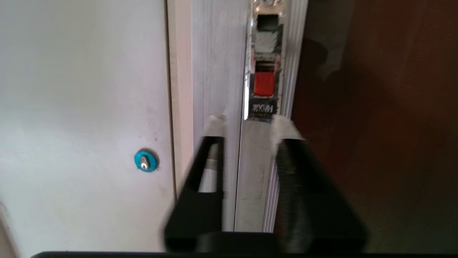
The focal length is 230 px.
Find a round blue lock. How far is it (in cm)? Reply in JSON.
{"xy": [146, 160], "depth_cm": 46.1}
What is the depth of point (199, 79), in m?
0.149
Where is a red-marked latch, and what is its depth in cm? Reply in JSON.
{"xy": [264, 83], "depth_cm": 13.1}
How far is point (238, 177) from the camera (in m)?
0.166
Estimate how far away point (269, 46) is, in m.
0.127
